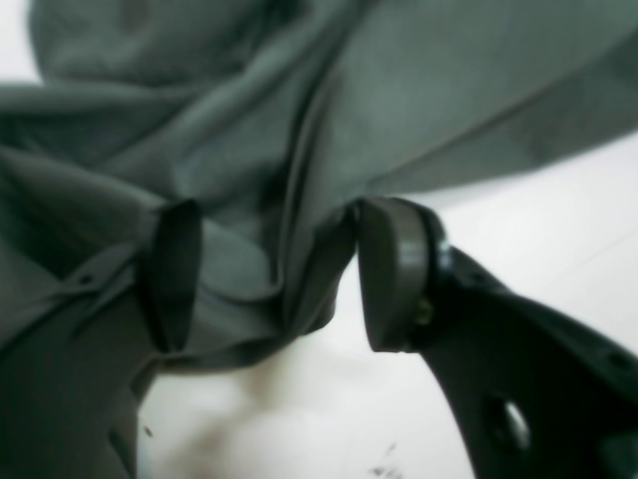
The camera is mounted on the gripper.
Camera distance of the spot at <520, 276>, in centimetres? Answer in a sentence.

Looking through the camera, the spot at <520, 276> is about 17.9 cm away.

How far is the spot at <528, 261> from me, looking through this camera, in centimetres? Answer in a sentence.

Measured from the camera, the spot at <528, 261> is 17.9 cm away.

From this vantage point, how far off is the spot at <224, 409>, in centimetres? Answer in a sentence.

Seen from the camera, the spot at <224, 409> lies at a depth of 17.4 cm.

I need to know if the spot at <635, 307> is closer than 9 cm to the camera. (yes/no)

No.

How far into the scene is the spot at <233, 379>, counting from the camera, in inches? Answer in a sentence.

Looking through the camera, the spot at <233, 379> is about 6.8 in away.

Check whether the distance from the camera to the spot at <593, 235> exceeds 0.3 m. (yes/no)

No.

